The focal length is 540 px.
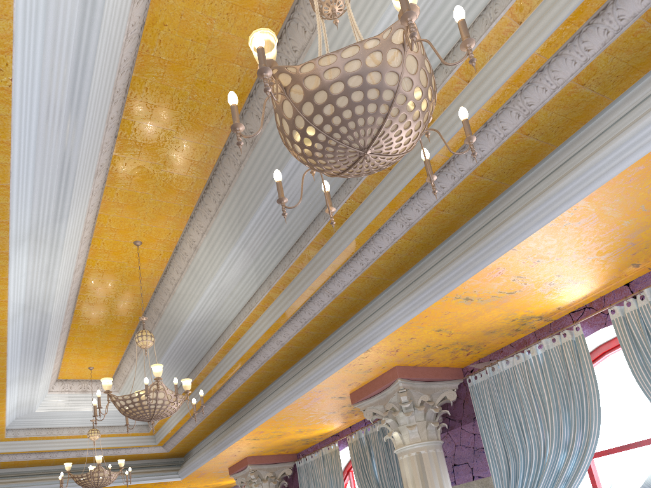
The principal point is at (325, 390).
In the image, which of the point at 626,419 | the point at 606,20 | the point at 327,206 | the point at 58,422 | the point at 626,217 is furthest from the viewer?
the point at 58,422

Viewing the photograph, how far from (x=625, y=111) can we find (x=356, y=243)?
2.22 meters

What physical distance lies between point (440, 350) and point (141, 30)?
13.2 feet

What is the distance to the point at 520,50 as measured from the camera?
3243 mm

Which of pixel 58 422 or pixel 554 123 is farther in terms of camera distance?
pixel 58 422

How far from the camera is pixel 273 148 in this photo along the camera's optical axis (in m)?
4.56

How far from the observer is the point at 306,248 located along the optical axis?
523cm

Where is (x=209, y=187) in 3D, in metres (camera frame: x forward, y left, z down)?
(5.34, 1.14, -1.99)

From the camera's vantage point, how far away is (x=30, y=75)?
331cm

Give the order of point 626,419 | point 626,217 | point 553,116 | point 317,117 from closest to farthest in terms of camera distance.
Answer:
point 317,117 → point 553,116 → point 626,217 → point 626,419

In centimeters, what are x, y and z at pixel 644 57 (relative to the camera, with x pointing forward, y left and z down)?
(324, -190, -198)

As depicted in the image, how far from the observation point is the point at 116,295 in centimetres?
711

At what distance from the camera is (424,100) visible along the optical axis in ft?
7.20

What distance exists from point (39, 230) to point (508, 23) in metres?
4.03

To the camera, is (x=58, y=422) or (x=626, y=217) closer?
(x=626, y=217)

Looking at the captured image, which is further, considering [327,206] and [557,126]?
[557,126]

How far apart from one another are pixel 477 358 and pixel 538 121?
133 inches

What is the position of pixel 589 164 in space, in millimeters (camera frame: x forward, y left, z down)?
(3433, -1666, -1426)

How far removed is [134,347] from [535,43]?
6978 millimetres

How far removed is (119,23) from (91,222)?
2474mm

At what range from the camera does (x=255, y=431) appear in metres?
8.37

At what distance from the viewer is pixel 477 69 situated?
3.48 m

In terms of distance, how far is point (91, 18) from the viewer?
3131 millimetres
